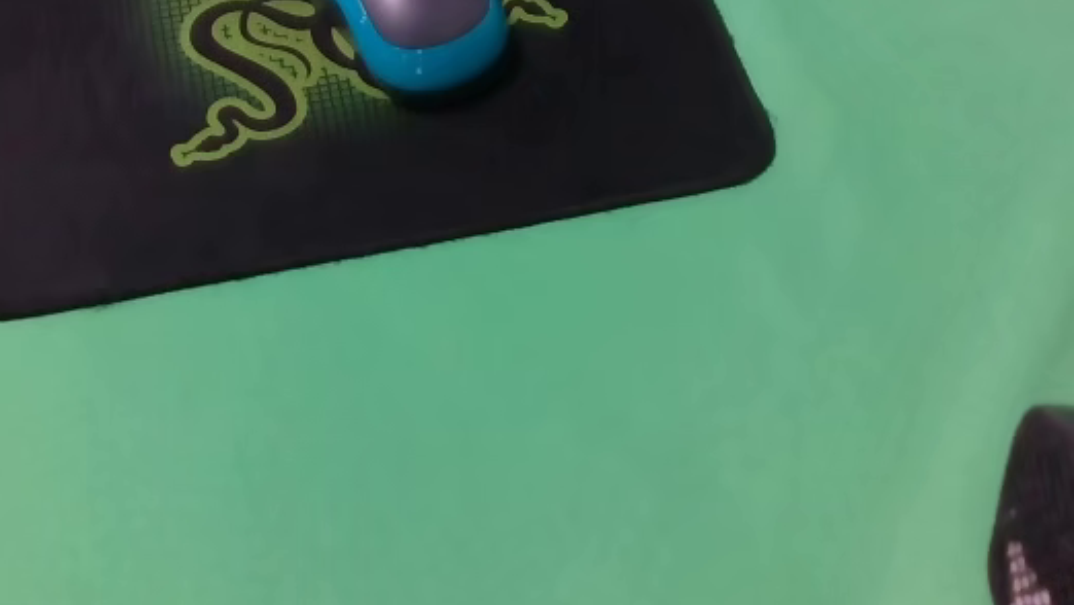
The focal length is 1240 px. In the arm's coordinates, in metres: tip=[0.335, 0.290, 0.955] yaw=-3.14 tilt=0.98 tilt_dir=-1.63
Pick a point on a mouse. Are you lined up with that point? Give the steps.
Mouse: pixel (418, 1)
Going straight down, the gripper lands: below the picture
Error right in the picture ≈ 0.011 m
Error up in the picture ≈ 0.244 m
Picture right, in the arm's axes = (cos(yaw), sin(yaw)) = (cos(-3.14), sin(-3.14)) = (-1.000, -0.002)
Picture up, in the arm's axes = (-sin(yaw), cos(yaw)) = (0.002, -1.000)
Move = error right × picture right + error up × picture up = 0.011 × (-1.000, -0.002) + 0.244 × (0.002, -1.000) = (-0.011, -0.244) m
Target = tip + move = (0.335, 0.290) + (-0.011, -0.244) = (0.324, 0.046) m
Length of the move = √((-0.011)² + (-0.244)²) = 0.244 m
Lined up (within 0.02 m)? 0.244 ≥ 0.02, so no
